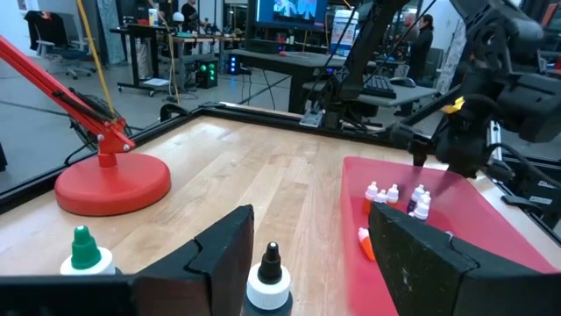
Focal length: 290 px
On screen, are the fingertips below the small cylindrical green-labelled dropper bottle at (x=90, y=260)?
No.
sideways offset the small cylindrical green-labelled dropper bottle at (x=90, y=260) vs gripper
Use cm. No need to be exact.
Something like 13 cm left.
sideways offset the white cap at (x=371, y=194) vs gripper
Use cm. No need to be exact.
Something like 13 cm right.
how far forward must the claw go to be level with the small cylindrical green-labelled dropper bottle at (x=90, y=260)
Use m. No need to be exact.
Something like 0.05 m.
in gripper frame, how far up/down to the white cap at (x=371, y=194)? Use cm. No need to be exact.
Move the gripper 14 cm down.
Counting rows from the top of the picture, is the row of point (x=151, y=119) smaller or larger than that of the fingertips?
The row number is smaller for point (x=151, y=119).
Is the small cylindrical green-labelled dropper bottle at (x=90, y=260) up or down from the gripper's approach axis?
Move down.
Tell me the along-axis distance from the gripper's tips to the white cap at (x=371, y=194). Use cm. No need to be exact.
I'd say 30 cm.
